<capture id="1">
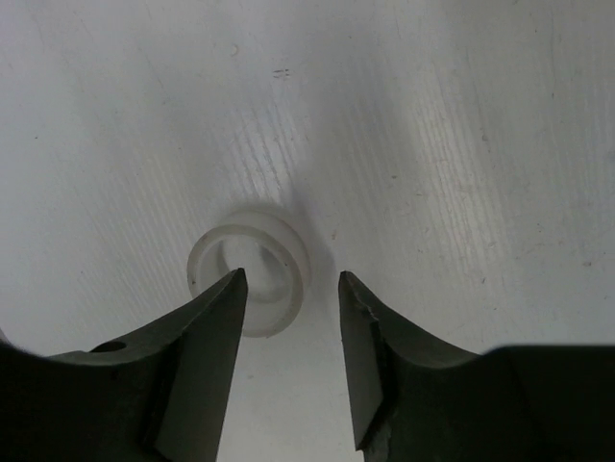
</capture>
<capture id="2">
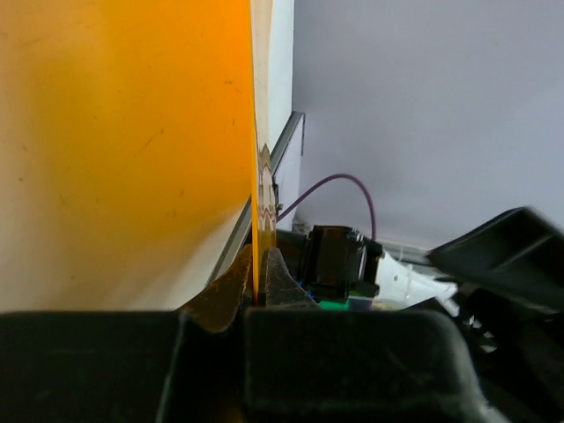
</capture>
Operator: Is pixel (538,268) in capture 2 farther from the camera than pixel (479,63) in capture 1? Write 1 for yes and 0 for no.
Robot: 1
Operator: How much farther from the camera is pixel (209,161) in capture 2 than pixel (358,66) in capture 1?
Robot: 13.2 cm
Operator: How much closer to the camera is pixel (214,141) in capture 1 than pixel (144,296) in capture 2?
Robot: 5.5 cm
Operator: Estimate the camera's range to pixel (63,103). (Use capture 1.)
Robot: ~15.7 cm
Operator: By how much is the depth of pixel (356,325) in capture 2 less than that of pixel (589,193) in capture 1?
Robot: 10.1 cm
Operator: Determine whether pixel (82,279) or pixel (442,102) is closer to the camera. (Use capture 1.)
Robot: pixel (442,102)
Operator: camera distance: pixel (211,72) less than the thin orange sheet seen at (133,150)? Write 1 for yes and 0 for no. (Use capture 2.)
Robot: 0
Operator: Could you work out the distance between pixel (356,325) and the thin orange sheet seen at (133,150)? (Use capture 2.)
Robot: ~16.6 cm
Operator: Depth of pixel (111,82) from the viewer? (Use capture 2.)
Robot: ~15.0 cm
